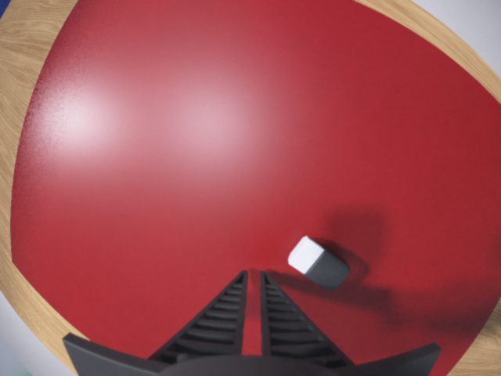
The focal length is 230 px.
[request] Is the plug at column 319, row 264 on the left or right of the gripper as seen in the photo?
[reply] I'm going with right.
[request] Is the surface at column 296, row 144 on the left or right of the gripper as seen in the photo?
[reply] I'm going with right.
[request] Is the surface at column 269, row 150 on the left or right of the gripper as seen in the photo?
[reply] I'm going with right.
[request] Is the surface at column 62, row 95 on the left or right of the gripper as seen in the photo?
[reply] I'm going with left.
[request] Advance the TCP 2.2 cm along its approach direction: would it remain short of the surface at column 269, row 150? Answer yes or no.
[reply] No
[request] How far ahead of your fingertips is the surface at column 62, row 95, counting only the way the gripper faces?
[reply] Something like 0.024 m.
